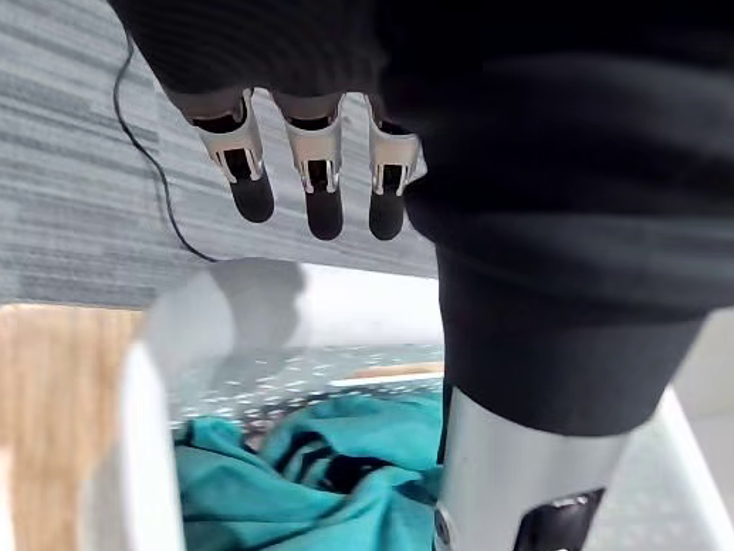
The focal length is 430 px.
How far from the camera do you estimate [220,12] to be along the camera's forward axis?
65 millimetres

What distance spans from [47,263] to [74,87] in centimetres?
30.7

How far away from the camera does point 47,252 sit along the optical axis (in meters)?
0.627

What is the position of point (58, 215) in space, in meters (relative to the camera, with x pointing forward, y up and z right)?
(0.652, 0.085, -0.435)

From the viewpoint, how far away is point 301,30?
6.5 cm

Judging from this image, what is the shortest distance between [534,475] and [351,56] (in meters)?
0.064

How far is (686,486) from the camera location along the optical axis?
0.193m

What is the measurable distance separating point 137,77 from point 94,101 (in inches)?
3.88

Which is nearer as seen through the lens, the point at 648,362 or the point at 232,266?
the point at 648,362

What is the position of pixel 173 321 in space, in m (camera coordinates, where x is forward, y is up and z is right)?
(0.097, -0.010, -0.042)

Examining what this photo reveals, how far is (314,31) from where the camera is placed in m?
0.065

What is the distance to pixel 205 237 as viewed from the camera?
78.1 centimetres

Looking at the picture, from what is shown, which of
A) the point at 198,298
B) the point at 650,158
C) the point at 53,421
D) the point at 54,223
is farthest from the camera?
the point at 54,223

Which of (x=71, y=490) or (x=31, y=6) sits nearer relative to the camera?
(x=71, y=490)

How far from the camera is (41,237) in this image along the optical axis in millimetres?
628

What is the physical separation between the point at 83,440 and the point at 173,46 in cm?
12.1

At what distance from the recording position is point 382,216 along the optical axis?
173 mm

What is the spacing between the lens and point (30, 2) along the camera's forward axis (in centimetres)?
74.0

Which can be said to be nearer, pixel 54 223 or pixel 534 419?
pixel 534 419

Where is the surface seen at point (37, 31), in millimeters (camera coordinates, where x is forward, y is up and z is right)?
(729, 383, -517)

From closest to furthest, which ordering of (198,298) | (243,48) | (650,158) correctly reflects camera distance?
(650,158), (243,48), (198,298)

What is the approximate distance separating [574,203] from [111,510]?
95mm

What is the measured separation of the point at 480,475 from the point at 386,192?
127 mm
